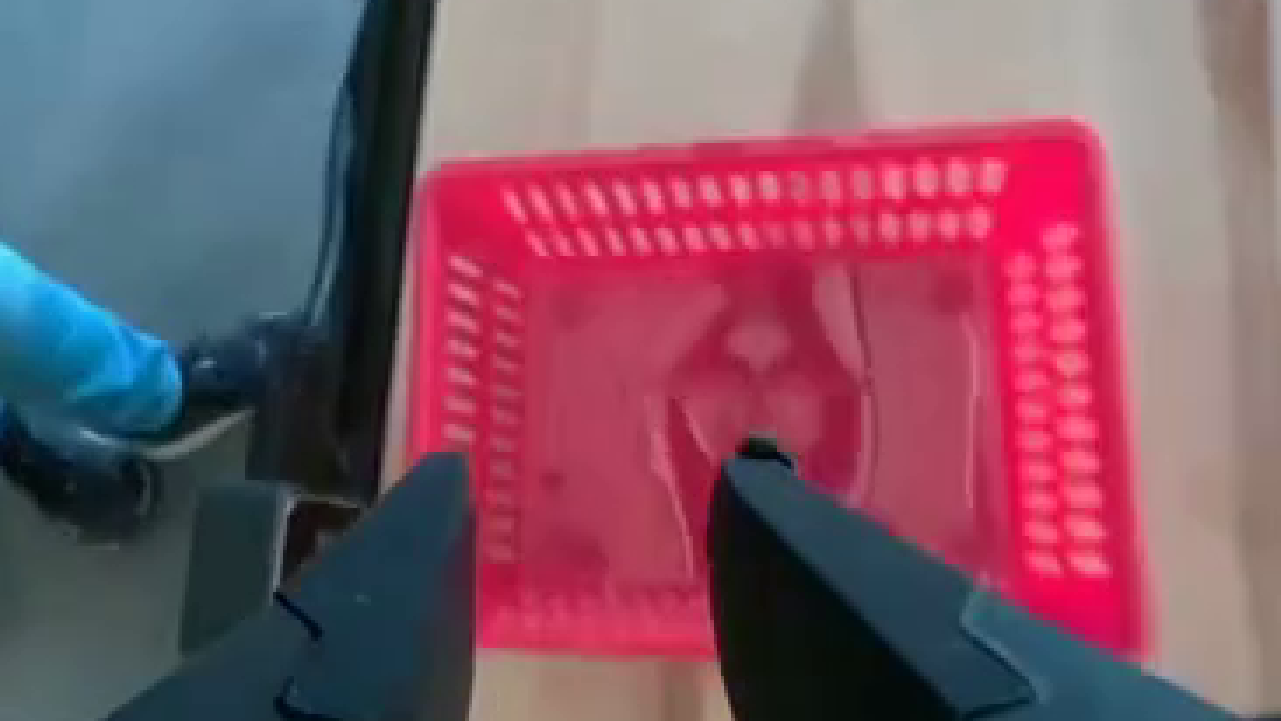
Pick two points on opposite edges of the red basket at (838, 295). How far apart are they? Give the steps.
Actual size ≈ 15.6 cm
Edges: (410, 431), (1122, 385)
Size in the image = √((1122 − 410)² + (431 − 385)²) = 713 px
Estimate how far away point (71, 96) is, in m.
1.40
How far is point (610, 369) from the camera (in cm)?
31.1
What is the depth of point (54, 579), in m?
1.24
